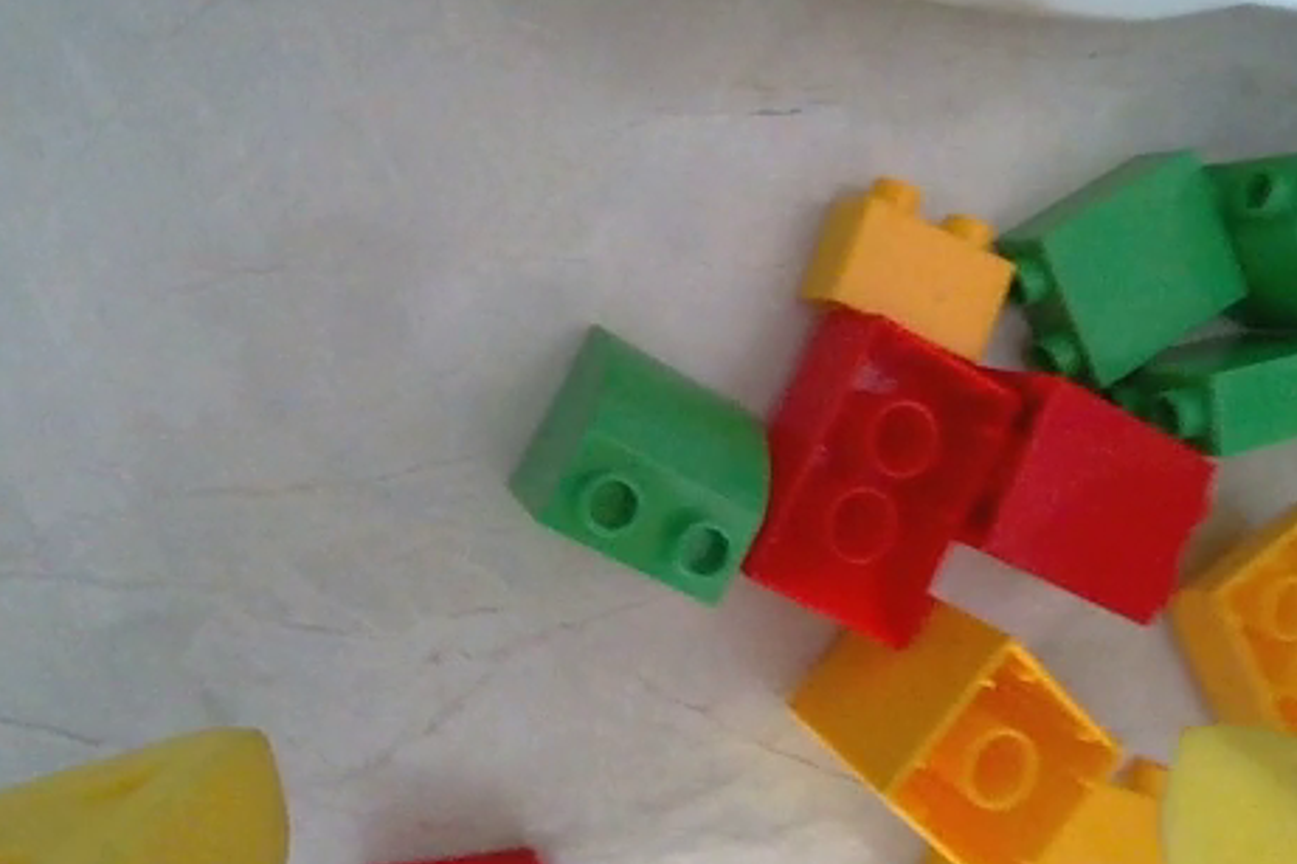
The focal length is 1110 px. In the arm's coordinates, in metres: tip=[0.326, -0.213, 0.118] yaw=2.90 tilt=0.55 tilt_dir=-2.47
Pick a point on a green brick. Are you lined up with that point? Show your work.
Green brick: at (645, 465)
Going straight down, the gripper lands at: (509, 564)
Gap right in the image ≈ 0.015 m
Gap up in the image ≈ 0.019 m
Image right, in the arm's axes = (cos(yaw), sin(yaw)) = (cos(2.90), sin(2.90)) = (-0.971, 0.239)
Image up, in the arm's axes = (-sin(yaw), cos(yaw)) = (-0.239, -0.971)
Move = gap right × image right + gap up × image up = 0.015 × (-0.971, 0.239) + 0.019 × (-0.239, -0.971) = (-0.019, -0.015) m
Target = tip + move = (0.326, -0.213) + (-0.019, -0.015) = (0.307, -0.228) m
Distance to move = √((-0.019)² + (-0.015)²) = 0.024 m
Lined up (within 0.02 m)? 0.024 ≥ 0.02, so no
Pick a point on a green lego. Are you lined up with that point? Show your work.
Green lego: at (1126, 265)
Going straight down, the gripper lands at: (509, 564)
Gap right in the image ≈ 0.111 m
Gap up in the image ≈ 0.050 m
Image right, in the arm's axes = (cos(yaw), sin(yaw)) = (cos(2.90), sin(2.90)) = (-0.971, 0.239)
Image up, in the arm's axes = (-sin(yaw), cos(yaw)) = (-0.239, -0.971)
Move = gap right × image right + gap up × image up = 0.111 × (-0.971, 0.239) + 0.050 × (-0.239, -0.971) = (-0.120, -0.022) m
Target = tip + move = (0.326, -0.213) + (-0.120, -0.022) = (0.206, -0.235) m
Distance to move = √((-0.120)² + (-0.022)²) = 0.122 m
Lined up (within 0.02 m)? 0.122 ≥ 0.02, so no
